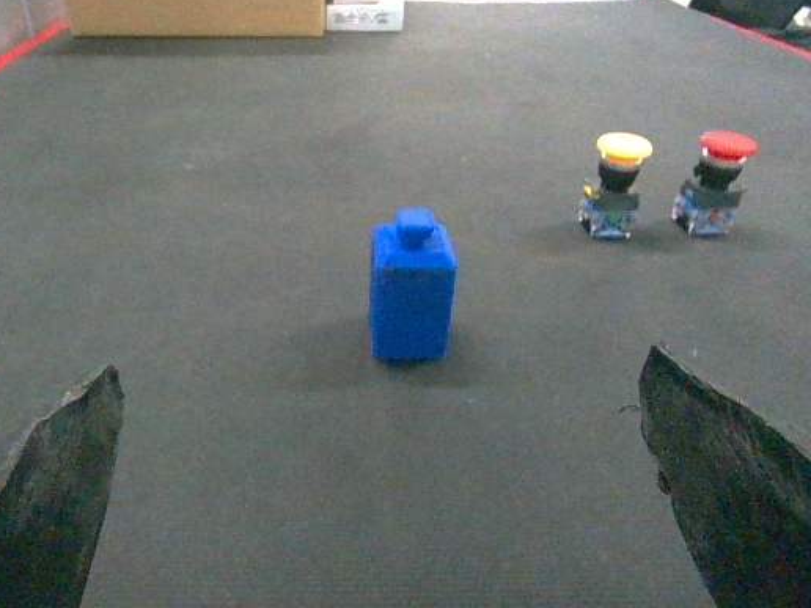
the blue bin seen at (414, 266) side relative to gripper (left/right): right
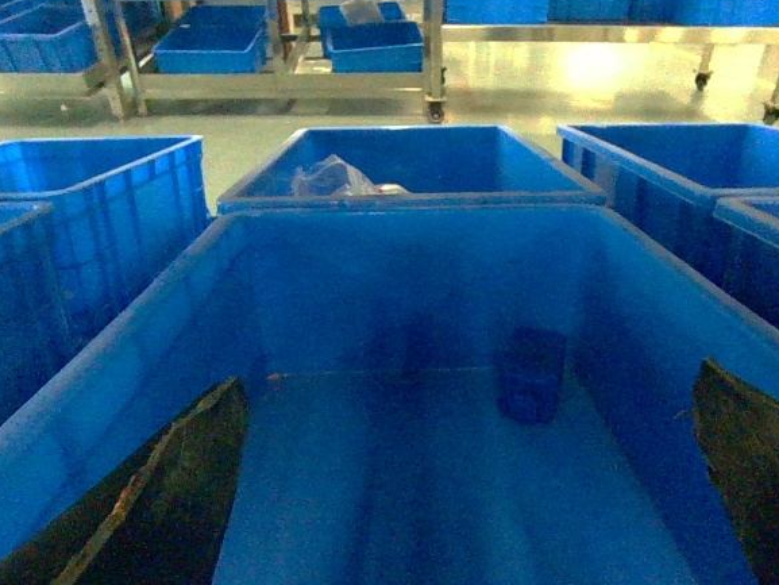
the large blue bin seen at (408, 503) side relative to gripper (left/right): left
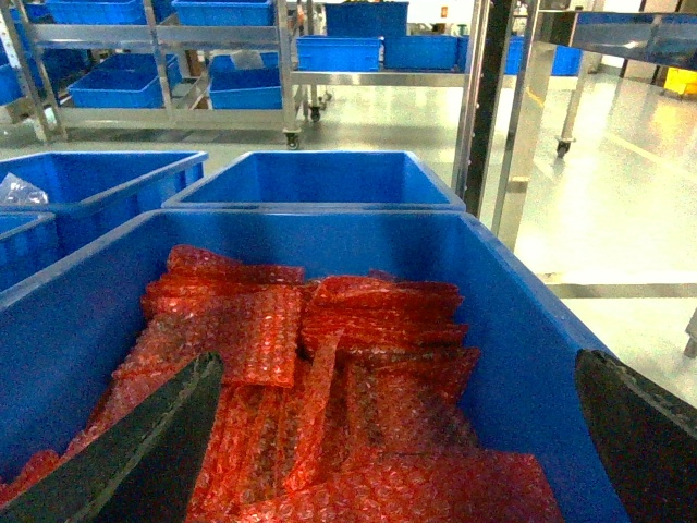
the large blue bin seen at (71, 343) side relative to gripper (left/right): left
